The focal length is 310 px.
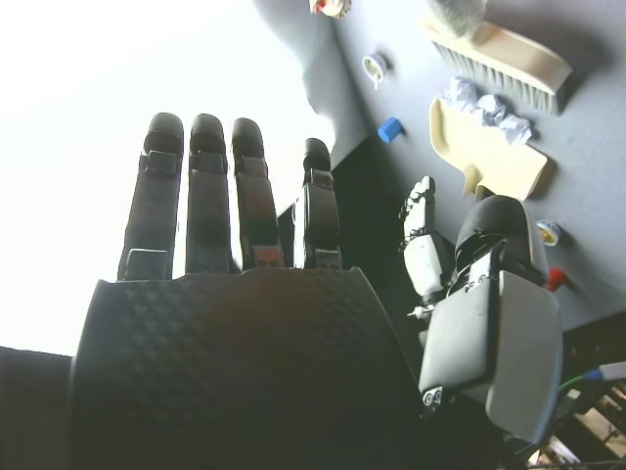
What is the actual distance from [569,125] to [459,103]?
0.414 ft

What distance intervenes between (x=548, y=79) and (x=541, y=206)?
0.244m

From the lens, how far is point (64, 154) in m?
0.430

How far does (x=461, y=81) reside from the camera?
0.368 meters

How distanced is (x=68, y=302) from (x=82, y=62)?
43.3 cm

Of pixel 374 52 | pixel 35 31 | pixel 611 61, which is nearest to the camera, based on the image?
pixel 611 61

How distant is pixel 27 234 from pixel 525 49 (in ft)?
2.215

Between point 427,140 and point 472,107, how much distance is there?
0.165 metres

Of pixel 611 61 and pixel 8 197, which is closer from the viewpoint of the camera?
pixel 611 61

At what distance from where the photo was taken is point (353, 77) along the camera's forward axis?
1.900ft

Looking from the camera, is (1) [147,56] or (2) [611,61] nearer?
(2) [611,61]

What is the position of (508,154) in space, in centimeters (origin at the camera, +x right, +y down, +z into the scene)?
(25.6, -13.0, 40.2)

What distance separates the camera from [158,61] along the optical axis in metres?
0.423

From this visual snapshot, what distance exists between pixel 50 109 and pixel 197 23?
229mm

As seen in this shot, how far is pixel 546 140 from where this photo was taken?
1.101ft

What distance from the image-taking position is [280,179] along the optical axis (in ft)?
2.184

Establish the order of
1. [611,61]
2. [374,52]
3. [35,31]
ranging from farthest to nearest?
1. [374,52]
2. [35,31]
3. [611,61]

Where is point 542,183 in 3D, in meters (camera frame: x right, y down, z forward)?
(0.296, -0.090, 0.393)

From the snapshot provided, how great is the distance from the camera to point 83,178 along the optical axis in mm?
465

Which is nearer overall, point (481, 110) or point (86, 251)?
point (481, 110)

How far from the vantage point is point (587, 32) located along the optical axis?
22.5 cm

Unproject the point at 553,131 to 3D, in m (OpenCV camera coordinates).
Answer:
(0.255, -0.129, 0.320)

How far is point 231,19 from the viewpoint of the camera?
43.2 centimetres
